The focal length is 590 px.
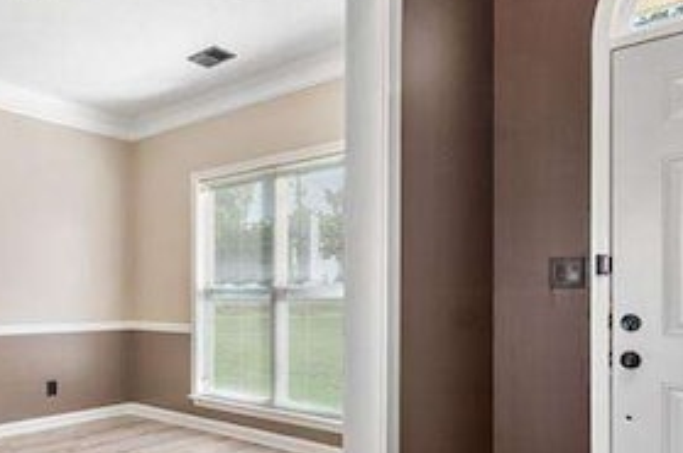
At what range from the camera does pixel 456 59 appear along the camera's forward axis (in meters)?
2.40

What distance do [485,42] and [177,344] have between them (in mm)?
3615

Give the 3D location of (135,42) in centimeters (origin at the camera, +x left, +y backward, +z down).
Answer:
(140, -402, -121)

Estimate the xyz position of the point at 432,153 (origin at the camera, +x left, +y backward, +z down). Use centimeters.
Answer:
(-31, -216, -25)

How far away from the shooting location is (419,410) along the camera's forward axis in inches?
78.4

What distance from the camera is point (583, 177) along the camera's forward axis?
246 cm

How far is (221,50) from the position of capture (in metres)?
4.19

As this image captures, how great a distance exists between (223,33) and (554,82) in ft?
7.30

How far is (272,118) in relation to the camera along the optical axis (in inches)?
182

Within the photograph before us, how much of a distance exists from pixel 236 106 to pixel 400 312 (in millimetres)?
3362

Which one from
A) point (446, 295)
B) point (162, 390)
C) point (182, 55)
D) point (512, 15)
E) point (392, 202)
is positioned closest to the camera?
point (392, 202)

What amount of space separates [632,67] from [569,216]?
1.95 ft

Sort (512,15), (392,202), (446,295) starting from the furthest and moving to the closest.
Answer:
(512,15) > (446,295) > (392,202)

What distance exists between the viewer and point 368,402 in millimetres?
1796

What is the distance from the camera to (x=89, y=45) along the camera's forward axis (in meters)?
4.03

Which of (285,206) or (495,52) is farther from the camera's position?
(285,206)

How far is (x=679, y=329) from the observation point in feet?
7.34

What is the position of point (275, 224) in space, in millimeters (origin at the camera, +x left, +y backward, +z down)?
(536, -4569, 4)

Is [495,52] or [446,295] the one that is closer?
[446,295]

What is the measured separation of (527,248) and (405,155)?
0.87 m

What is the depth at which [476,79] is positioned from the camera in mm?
2562

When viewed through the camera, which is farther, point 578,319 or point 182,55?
point 182,55

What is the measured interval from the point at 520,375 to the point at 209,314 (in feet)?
10.1
